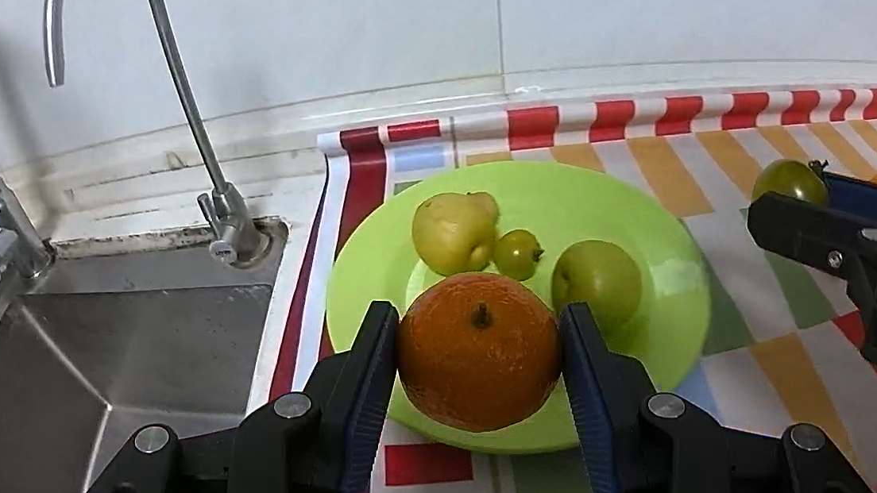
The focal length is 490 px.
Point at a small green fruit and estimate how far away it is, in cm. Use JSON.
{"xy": [518, 255], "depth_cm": 27.7}
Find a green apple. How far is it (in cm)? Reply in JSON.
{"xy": [597, 284], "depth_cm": 23.1}
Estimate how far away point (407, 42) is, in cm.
37.2
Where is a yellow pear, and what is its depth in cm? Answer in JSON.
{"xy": [454, 233], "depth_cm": 27.2}
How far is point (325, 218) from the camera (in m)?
0.359
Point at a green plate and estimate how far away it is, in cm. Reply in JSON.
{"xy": [667, 239], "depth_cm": 28.9}
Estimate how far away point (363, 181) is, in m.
0.395
